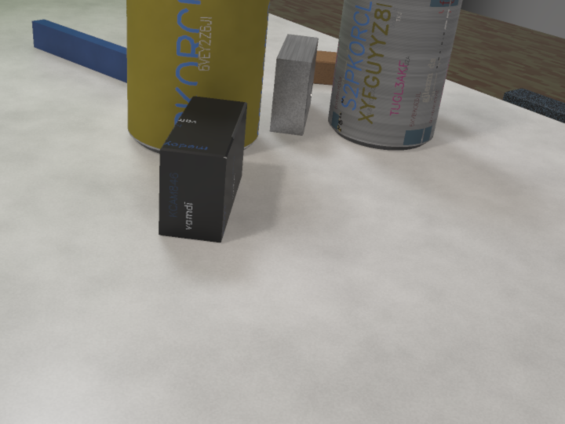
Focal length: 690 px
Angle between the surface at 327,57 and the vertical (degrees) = 90
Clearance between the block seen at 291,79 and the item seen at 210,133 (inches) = 2.7
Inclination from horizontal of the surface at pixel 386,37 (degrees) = 90
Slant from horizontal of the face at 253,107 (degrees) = 90
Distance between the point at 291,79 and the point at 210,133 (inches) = 4.6
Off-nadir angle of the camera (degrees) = 62
